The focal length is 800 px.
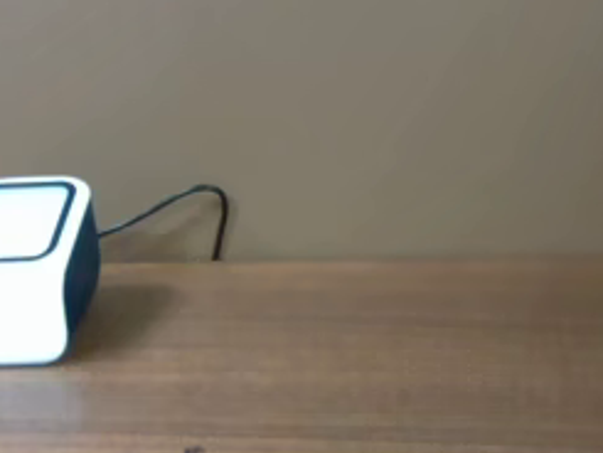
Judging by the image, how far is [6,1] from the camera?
0.592m

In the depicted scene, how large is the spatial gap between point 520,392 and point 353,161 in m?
0.233

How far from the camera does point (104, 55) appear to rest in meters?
0.600

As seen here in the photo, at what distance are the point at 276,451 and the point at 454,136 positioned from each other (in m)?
0.287

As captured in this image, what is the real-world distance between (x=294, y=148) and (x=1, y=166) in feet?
0.766

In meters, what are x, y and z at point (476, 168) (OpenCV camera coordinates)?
(0.132, -0.043, 0.600)

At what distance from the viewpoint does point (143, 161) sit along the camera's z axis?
2.060ft

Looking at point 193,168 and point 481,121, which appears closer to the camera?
point 481,121

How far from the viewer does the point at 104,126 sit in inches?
24.43

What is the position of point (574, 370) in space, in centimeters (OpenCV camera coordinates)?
(16.3, 8.6, 46.4)

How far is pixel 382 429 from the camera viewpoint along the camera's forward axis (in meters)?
0.422

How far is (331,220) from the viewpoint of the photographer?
0.630 m

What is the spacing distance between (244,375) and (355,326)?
0.290 ft

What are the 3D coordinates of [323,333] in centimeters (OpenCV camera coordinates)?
(1.5, 7.1, 52.5)

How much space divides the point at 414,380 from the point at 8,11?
1.290 feet

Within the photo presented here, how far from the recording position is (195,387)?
0.474 meters

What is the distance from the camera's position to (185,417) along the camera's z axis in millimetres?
446

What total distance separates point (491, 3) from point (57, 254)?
1.098ft

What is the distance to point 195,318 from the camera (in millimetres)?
556
